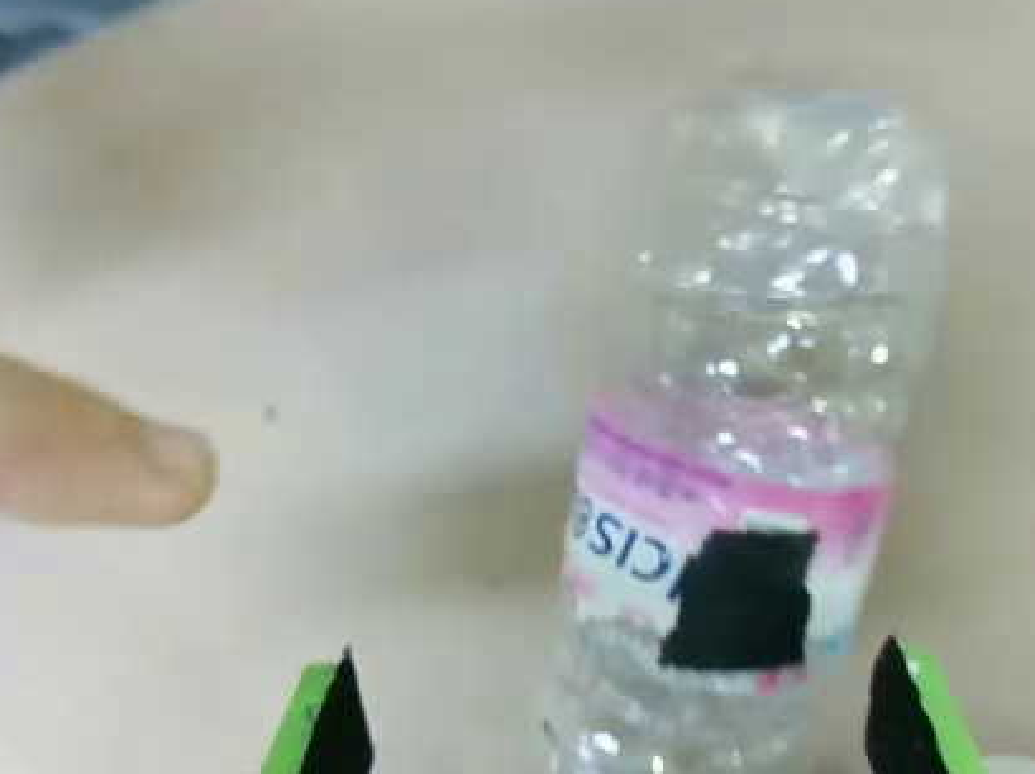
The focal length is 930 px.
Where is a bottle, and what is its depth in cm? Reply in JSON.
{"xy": [745, 588], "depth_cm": 13.6}
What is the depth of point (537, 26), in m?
0.172
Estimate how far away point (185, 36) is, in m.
0.178
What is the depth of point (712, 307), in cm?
14.0
